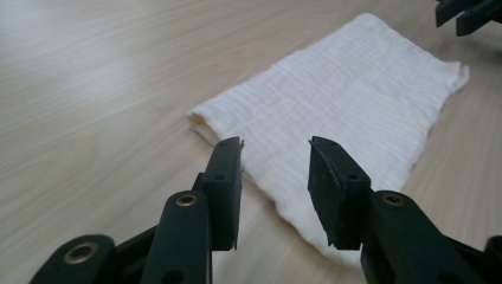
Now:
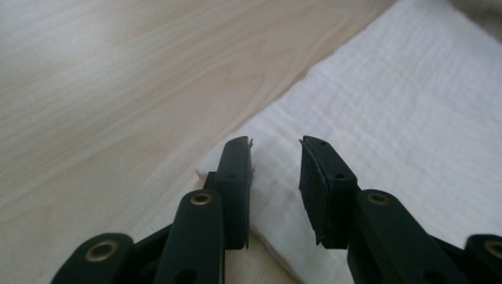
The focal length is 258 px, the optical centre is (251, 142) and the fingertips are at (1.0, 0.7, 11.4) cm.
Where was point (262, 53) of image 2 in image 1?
[240, 57]
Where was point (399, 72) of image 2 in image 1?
[337, 66]
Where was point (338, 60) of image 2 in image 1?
[291, 59]
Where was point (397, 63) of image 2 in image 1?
[336, 61]
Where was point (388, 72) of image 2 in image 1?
[329, 66]
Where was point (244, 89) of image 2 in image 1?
[225, 78]
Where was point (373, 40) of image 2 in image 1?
[321, 47]
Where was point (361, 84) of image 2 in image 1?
[307, 73]
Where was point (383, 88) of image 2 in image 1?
[323, 76]
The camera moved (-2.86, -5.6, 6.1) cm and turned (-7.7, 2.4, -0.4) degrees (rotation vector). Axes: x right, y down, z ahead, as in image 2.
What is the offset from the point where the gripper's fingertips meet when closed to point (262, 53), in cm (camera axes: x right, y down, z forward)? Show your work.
Same point in image 1: (240, 57)
Lens distortion: small
With the camera's turn undone = (240, 57) rotated by (7.7, -2.4, 0.4) degrees = (229, 16)
Disparity in y = 16 - 53 = -37 px
Pixels from centre = 16 - 142 = -126 px
Depth = (focal length * move down - pixels from centre * move ahead) / disparity = (258 * (-5.6) - (-126) * 6.1) / (-37) = (-1444.8 - (-768.6)) / (-37) = -676.2 / (-37) = 18.3 cm
Right of the camera = (x - centre x) * depth / focal length = (262 - 251) * 18.3 / 258 = 0.8 cm
Down from the camera = (y - centre y) * depth / focal length = (53 - 142) * 18.3 / 258 = -6.3 cm
From the fingertips = (right, down, depth) - fingertips = (0.8, -6.3, 18.3) - (1.0, 0.7, 11.4) = (-0.2, -7.0, 6.9) cm
Would closing now pinch that exact spot? no
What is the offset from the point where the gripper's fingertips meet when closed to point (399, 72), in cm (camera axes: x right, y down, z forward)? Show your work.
Same point in image 1: (337, 66)
Lens distortion: small
With the camera's turn undone = (337, 66) rotated by (7.7, -2.4, 0.4) degrees = (330, 28)
Disparity in x = 330 - 399 = -69 px
Pixels from centre = 330 - 251 = 79 px
Depth = (focal length * move right - pixels from centre * move ahead) / disparity = (258 * (-2.86) - 79 * 6.1) / (-69) = (-737.88 - 481.9) / (-69) = -1219.78 / (-69) = 17.7 cm
Right of the camera = (x - centre x) * depth / focal length = (399 - 251) * 17.7 / 258 = 10.2 cm
Down from the camera = (y - centre y) * depth / focal length = (72 - 142) * 17.7 / 258 = -4.8 cm
From the fingertips = (right, down, depth) - fingertips = (10.2, -4.8, 17.7) - (1.0, 0.7, 11.4) = (9.2, -5.5, 6.3) cm
Would closing now pinch that exact spot? no
